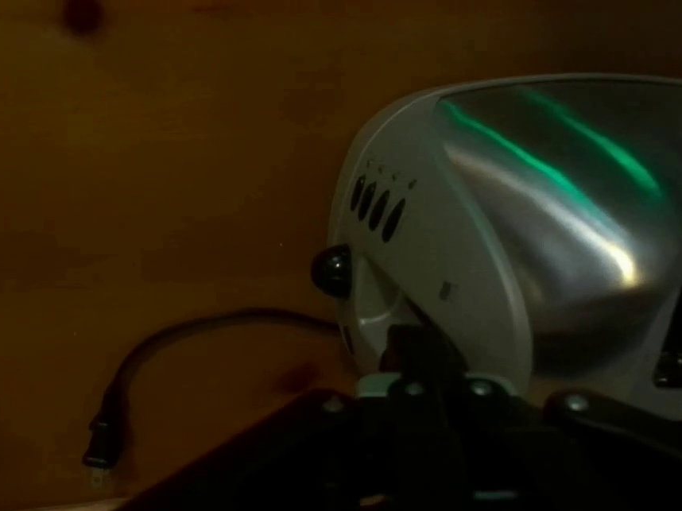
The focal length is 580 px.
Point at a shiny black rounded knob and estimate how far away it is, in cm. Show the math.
Location: (331, 263)
Endpoints: (331, 246), (331, 296)
Apparent size = 296 - 246 = 50 px
Real size ≈ 2.2 cm
Depth = focal length · real size / apparent size = 580 · 2.2 / 50 = 25.5 cm
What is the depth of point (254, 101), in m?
0.287
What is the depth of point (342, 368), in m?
0.360
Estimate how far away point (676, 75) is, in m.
0.310
